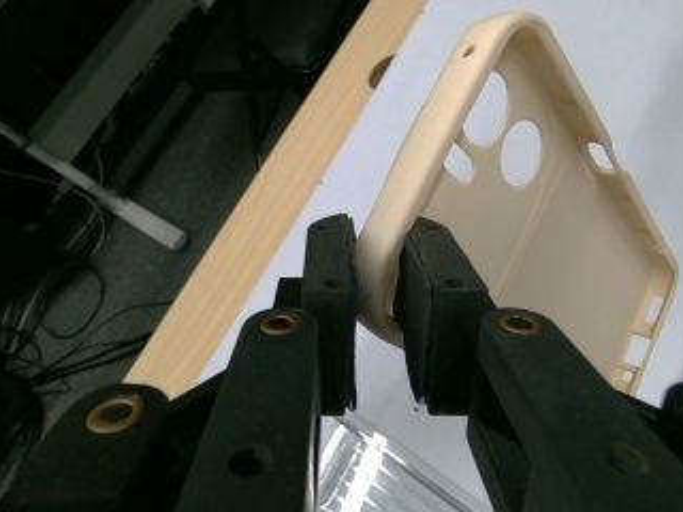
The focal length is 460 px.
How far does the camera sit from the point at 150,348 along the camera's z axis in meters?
0.44

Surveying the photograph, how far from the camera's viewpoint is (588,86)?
341 mm

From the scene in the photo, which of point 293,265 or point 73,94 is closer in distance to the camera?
point 293,265

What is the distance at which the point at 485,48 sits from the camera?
0.11 meters

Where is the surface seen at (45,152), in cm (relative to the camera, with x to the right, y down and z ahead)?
(-87.6, -30.8, 137.2)

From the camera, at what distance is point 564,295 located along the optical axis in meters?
0.19

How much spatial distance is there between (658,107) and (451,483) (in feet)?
0.93

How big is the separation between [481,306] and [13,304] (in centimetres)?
197.1

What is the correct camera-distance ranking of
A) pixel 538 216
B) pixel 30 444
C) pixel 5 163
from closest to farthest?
1. pixel 538 216
2. pixel 30 444
3. pixel 5 163

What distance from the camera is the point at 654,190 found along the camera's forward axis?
0.29 m

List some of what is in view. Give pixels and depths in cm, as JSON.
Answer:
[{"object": "phone case", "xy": [545, 229], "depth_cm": 17.1}]

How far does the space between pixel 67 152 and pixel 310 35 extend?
3.101ft

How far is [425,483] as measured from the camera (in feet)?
0.90

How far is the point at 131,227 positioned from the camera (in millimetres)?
1576

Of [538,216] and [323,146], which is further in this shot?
[323,146]

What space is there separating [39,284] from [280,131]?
1.04 m

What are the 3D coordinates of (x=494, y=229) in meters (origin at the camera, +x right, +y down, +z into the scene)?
(0.052, -0.009, 0.156)

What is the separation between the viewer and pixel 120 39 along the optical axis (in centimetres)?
143.6
